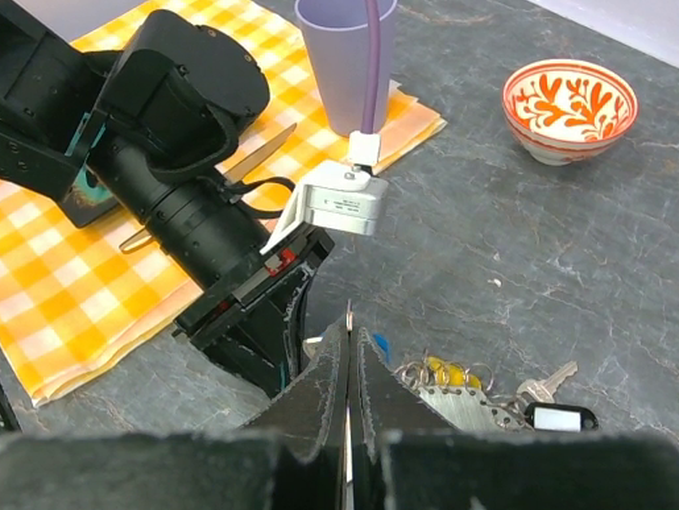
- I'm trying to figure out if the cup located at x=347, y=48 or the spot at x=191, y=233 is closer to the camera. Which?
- The spot at x=191, y=233
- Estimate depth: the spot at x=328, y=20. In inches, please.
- 18.7 inches
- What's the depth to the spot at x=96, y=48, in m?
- 0.668 meters
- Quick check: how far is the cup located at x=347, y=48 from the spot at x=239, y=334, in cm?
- 25.4 centimeters
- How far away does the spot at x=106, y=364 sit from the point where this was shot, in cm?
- 40.4 centimeters
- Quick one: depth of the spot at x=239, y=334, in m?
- 0.326 meters
